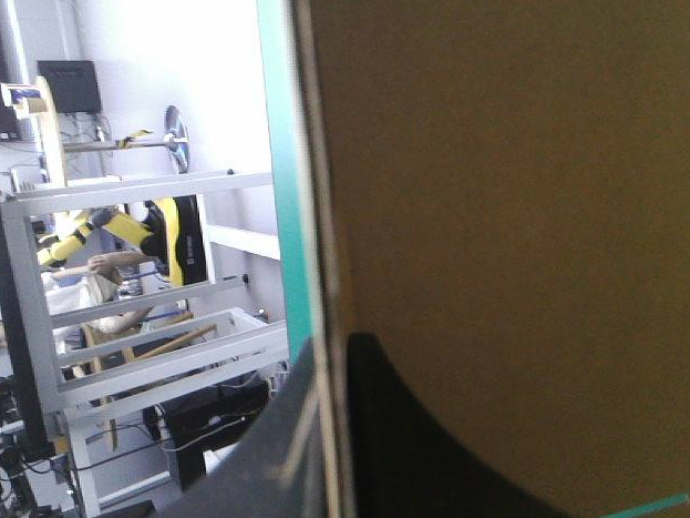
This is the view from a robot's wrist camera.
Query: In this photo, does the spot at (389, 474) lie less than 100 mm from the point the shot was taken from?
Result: yes
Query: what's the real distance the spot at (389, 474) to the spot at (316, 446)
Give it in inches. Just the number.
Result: 0.5
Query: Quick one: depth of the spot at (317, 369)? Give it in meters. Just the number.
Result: 0.099
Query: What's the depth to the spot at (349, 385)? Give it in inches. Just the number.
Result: 3.9
